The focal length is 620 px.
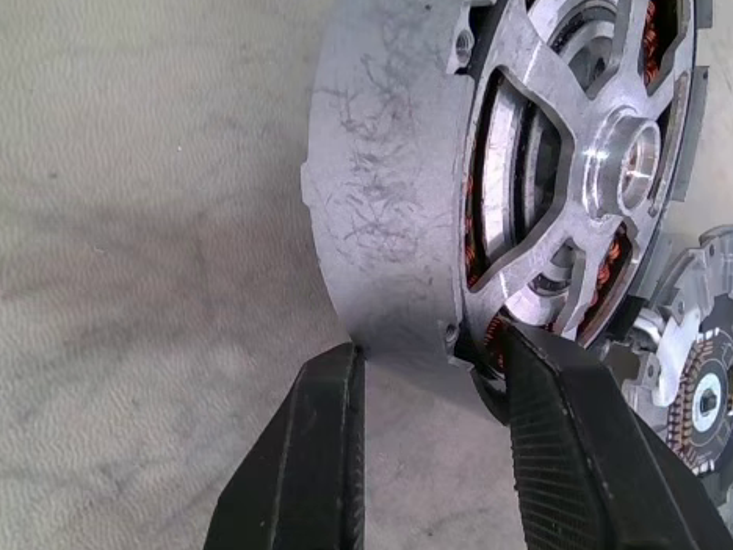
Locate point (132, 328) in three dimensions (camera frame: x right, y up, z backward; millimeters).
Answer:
(-36, -8, -96)

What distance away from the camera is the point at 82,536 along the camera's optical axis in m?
0.092

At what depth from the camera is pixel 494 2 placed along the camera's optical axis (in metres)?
0.075

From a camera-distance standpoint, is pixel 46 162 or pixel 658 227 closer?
pixel 46 162

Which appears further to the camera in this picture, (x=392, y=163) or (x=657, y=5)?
(x=657, y=5)

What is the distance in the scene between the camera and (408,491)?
117 mm

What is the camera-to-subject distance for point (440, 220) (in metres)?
0.077

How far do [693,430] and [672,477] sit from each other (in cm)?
9.8

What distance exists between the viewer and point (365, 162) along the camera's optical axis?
0.262ft

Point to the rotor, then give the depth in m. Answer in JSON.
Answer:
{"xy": [572, 159], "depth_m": 0.095}

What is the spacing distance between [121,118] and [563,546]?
3.34 inches

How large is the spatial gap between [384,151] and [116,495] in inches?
2.63

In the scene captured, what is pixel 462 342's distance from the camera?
0.090m

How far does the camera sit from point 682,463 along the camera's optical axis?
61 mm

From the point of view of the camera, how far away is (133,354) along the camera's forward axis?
96 millimetres

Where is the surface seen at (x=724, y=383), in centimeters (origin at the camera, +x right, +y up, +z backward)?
(8.8, -2.6, -14.8)

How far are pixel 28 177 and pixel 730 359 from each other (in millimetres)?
155
